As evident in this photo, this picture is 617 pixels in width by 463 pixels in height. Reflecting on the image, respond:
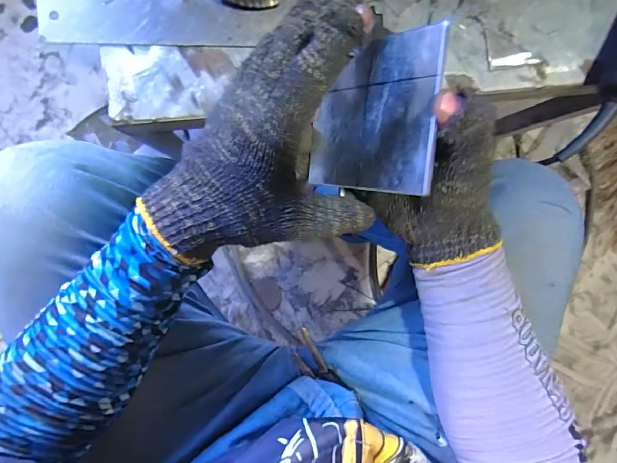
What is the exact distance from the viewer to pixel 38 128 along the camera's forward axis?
825mm

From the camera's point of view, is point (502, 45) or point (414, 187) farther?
point (502, 45)

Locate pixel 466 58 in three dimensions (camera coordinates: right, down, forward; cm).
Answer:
(15.0, -16.5, 37.1)

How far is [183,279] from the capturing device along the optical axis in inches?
10.52

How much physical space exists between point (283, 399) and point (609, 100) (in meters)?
0.412

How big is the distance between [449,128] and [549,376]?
0.216 meters

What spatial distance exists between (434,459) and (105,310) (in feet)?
1.023

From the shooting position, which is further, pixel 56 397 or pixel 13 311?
pixel 13 311

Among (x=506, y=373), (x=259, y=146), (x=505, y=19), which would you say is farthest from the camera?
(x=505, y=19)

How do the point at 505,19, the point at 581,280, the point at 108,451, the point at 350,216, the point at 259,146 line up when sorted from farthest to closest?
the point at 581,280, the point at 505,19, the point at 108,451, the point at 350,216, the point at 259,146

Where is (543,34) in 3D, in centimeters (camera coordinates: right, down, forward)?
(22.6, -18.9, 37.6)

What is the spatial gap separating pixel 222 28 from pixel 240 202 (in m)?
0.190

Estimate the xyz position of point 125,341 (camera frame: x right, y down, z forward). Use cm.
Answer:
(-12.4, 7.5, 26.6)

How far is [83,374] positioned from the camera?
259mm

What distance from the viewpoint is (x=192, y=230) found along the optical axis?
0.252 metres

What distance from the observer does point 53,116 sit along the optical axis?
0.826 m

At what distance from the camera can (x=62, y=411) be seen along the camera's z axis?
0.256 m

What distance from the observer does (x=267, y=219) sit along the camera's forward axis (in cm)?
25.4

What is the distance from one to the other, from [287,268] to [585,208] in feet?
2.438

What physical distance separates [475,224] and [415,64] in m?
0.118

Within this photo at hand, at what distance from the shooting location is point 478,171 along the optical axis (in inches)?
9.70

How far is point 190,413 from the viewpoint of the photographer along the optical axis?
35.2cm

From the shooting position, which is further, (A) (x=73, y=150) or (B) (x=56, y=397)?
(A) (x=73, y=150)
